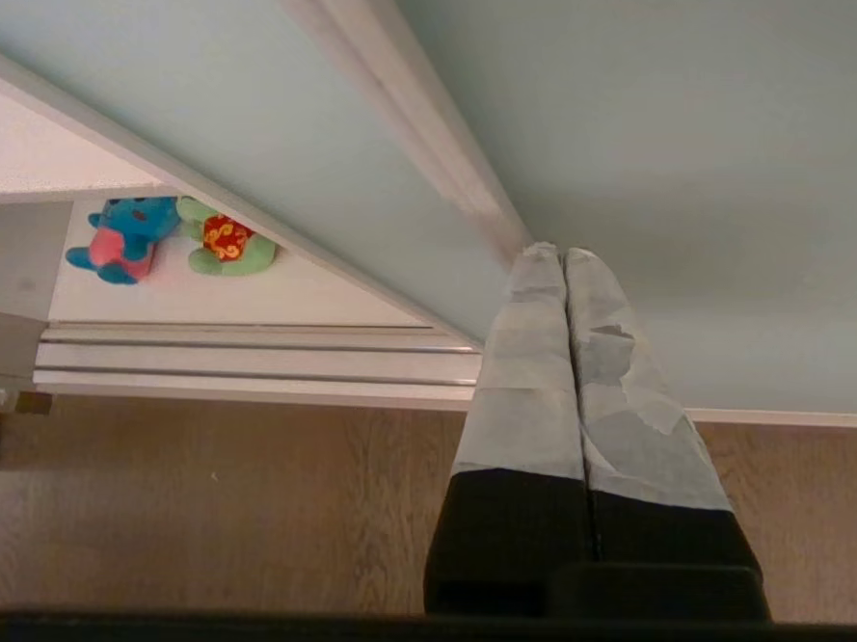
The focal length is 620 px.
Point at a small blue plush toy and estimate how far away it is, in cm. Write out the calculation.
Position in the image: (136, 221)
Endpoints: (95, 213), (153, 249)
Apparent size = √((153 − 95)² + (249 − 213)²) = 68 px
Real size ≈ 10.0 cm
Distance from the camera = focal length × real size / apparent size = 620 × 10.0 / 68 = 91.2 cm
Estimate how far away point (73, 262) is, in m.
0.889
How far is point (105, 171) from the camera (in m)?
0.389
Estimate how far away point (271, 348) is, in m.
0.887
